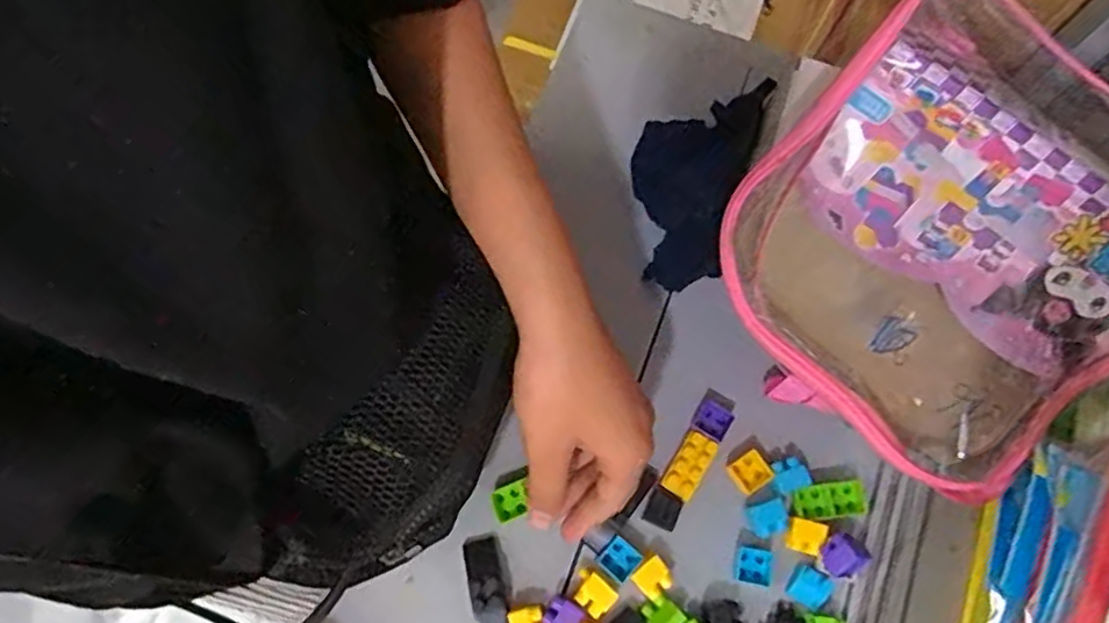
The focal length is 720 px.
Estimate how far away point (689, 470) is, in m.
0.427
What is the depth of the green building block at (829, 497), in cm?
42.7
